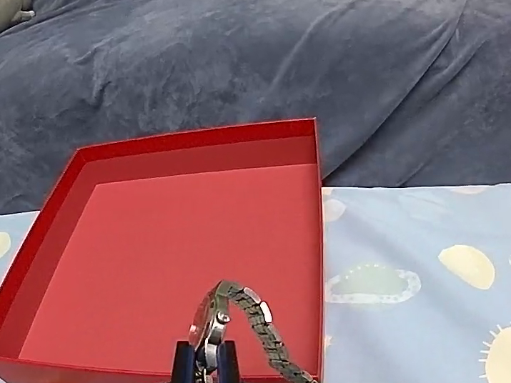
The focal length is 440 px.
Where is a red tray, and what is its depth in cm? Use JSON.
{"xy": [142, 224], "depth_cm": 40.2}
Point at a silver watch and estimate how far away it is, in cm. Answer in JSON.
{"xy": [230, 292], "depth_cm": 14.0}
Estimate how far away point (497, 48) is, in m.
0.600
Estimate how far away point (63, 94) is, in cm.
85.6
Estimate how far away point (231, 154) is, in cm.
40.8
